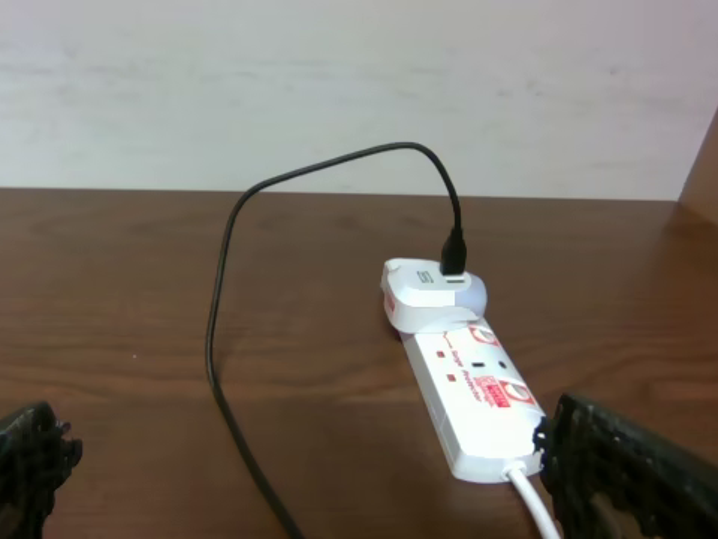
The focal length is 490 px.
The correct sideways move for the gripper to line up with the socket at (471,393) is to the right.
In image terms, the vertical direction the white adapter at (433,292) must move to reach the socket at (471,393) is down.
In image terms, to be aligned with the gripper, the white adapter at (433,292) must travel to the left.
